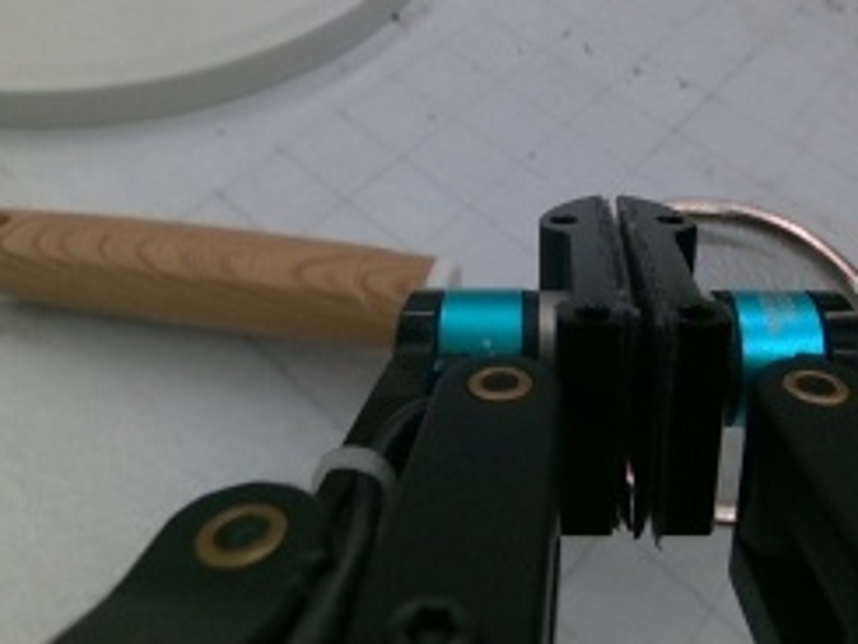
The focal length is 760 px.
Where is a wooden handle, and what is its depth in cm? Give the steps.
Location: (194, 274)
Opposite edges: (146, 318), (158, 220)
Apparent size = sqrt((158 - 146)^2 + (318 - 220)^2) = 99 px
Actual size: about 2.0 cm
Distance from the camera = focal length * actual size / apparent size = 760 * 2.0 / 99 = 15.4 cm
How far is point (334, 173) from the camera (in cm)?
19.2
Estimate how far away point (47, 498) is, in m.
0.140
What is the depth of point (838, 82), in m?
0.231
